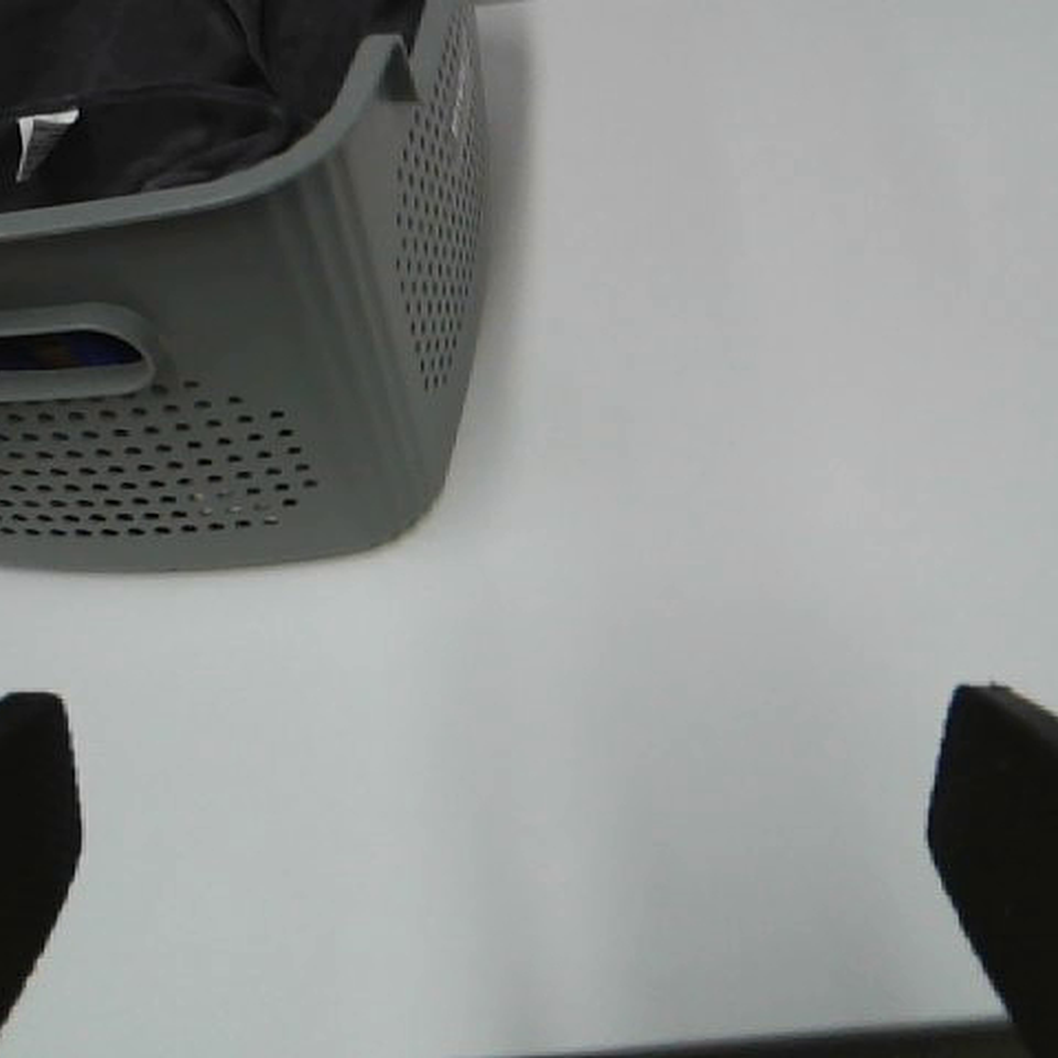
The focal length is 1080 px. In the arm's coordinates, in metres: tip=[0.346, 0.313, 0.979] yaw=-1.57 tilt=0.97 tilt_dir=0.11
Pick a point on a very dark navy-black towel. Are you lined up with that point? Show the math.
Very dark navy-black towel: pixel (170, 80)
Where the gripper would land if it went straight down: (611, 1050)
Offset right in the picture ≈ -0.171 m
Offset up in the picture ≈ 0.374 m
Picture right, in the arm's axes = (cos(yaw), sin(yaw)) = (cos(-1.57), sin(-1.57)) = (0.001, -1.000)
Picture up, in the arm's axes = (-sin(yaw), cos(yaw)) = (1.000, 0.001)
Move = offset right × picture right + offset up × picture up = -0.171 × (0.001, -1.000) + 0.374 × (1.000, 0.001) = (0.374, 0.171) m
Target = tip + move = (0.346, 0.313) + (0.374, 0.171) = (0.720, 0.484) m
Distance to move = √(0.374² + 0.171²) = 0.411 m
Lined up (within 0.02 m)? 0.411 ≥ 0.02, so no
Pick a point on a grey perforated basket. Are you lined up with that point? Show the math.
Grey perforated basket: pixel (225, 375)
Where the gripper would land if it went straight down: (611, 1050)
Offset right in the picture ≈ -0.103 m
Offset up in the picture ≈ 0.171 m
Picture right, in the arm's axes = (cos(yaw), sin(yaw)) = (cos(-1.57), sin(-1.57)) = (0.001, -1.000)
Picture up, in the arm's axes = (-sin(yaw), cos(yaw)) = (1.000, 0.001)
Move = offset right × picture right + offset up × picture up = -0.103 × (0.001, -1.000) + 0.171 × (1.000, 0.001) = (0.171, 0.103) m
Target = tip + move = (0.346, 0.313) + (0.171, 0.103) = (0.517, 0.416) m
Distance to move = √(0.171² + 0.103²) = 0.200 m
Lined up (within 0.02 m)? 0.200 ≥ 0.02, so no
